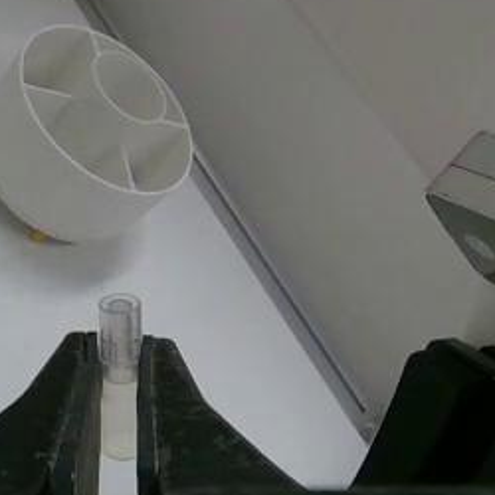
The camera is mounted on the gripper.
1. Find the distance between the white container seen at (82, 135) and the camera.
Seen from the camera, the white container seen at (82, 135) lies at a depth of 54.9 cm.
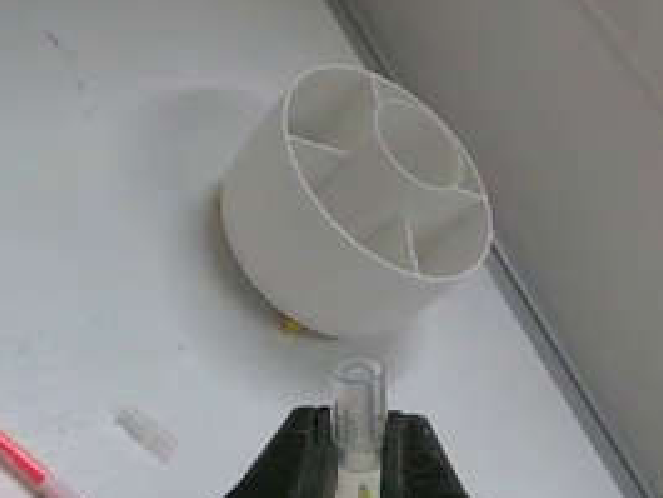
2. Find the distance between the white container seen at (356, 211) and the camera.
Seen from the camera, the white container seen at (356, 211) lies at a depth of 55.5 cm.
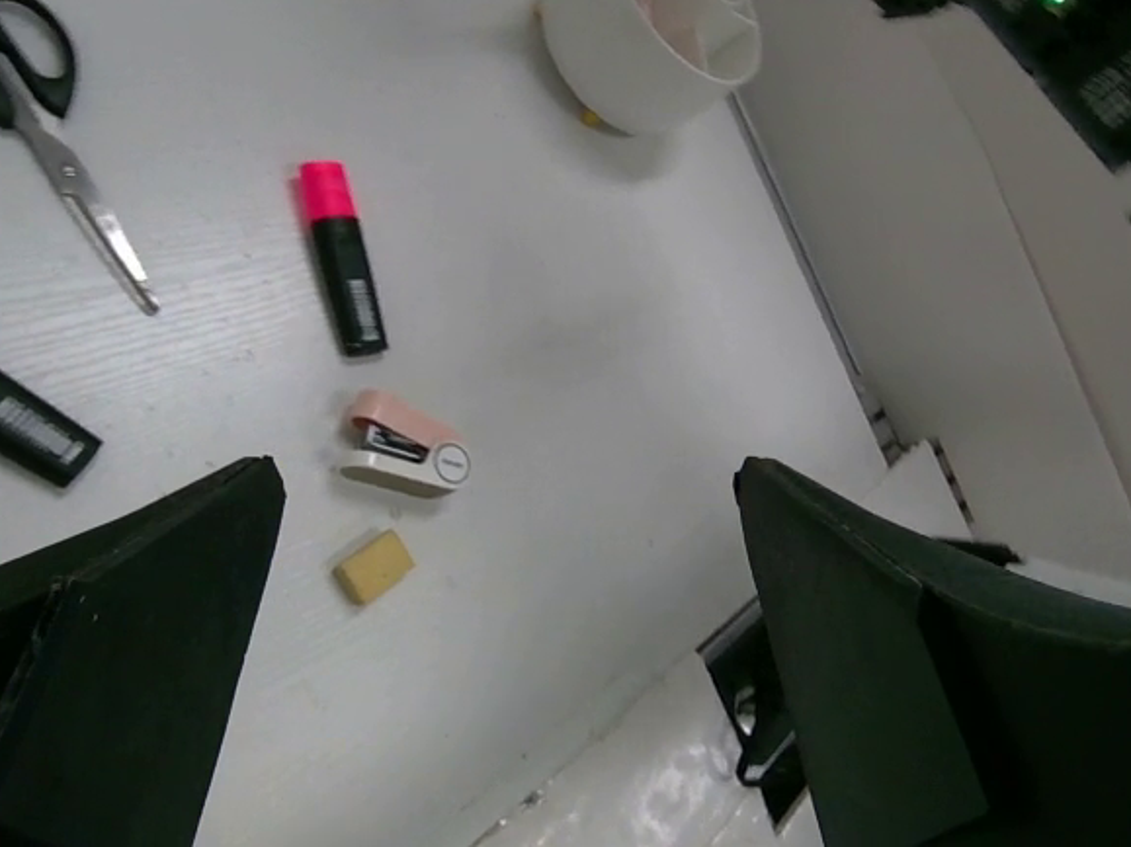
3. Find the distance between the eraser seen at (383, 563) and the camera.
Seen from the camera, the eraser seen at (383, 563) lies at a depth of 36.2 cm.
